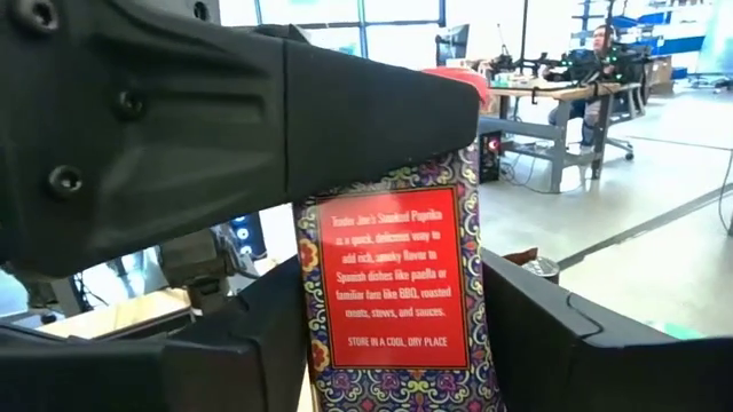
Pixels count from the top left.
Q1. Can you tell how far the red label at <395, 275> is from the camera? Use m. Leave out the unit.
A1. 0.080

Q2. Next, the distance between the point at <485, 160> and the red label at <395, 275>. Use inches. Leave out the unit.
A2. 138.1

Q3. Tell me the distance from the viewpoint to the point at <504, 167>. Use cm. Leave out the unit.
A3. 356.4

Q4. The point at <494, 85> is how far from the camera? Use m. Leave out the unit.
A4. 3.309

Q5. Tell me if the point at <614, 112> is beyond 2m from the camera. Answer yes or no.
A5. yes

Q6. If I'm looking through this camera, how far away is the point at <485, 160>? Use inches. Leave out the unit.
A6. 133.4

